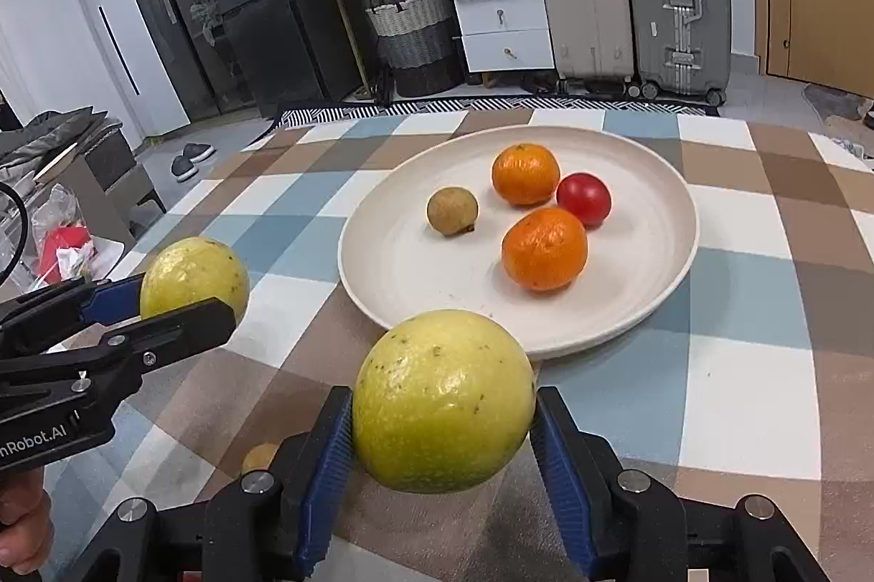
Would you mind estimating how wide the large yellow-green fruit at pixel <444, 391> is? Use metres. 0.044 meters
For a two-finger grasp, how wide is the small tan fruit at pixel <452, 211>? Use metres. 0.029 meters
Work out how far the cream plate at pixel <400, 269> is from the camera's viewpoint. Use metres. 0.251 meters
